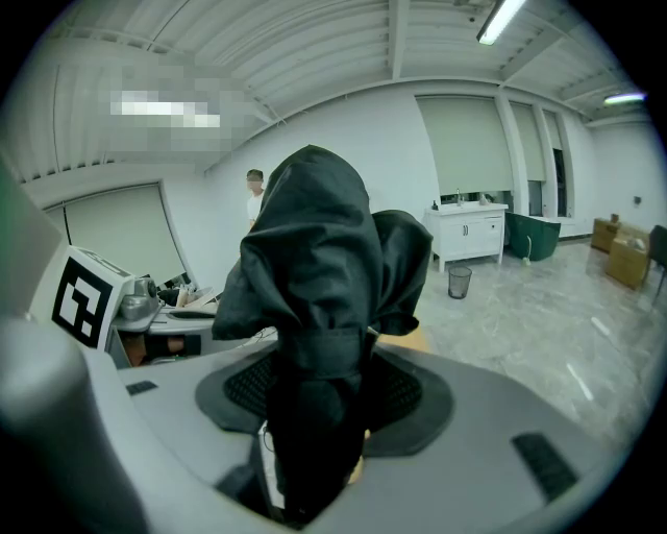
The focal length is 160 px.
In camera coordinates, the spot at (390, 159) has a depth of 1.77 meters.
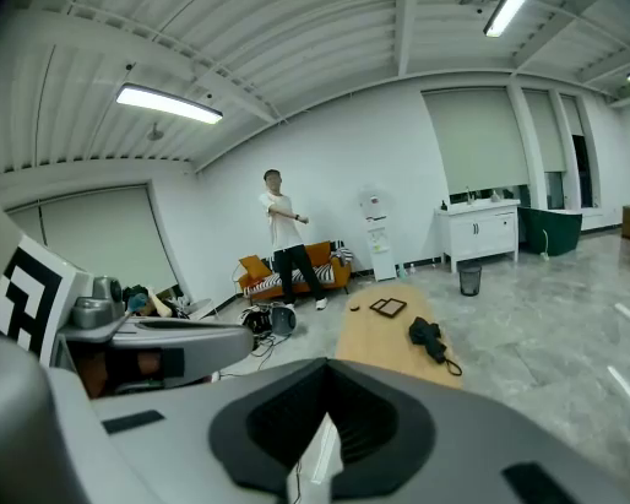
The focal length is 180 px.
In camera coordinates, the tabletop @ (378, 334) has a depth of 0.79 meters.
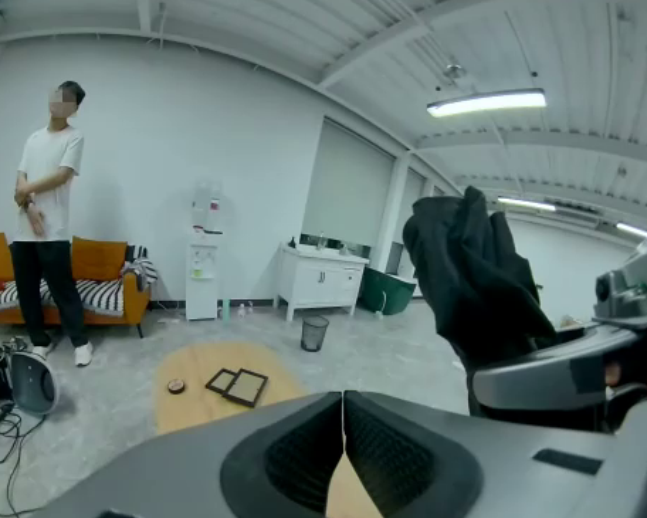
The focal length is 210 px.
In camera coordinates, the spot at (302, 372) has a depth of 1.38 meters.
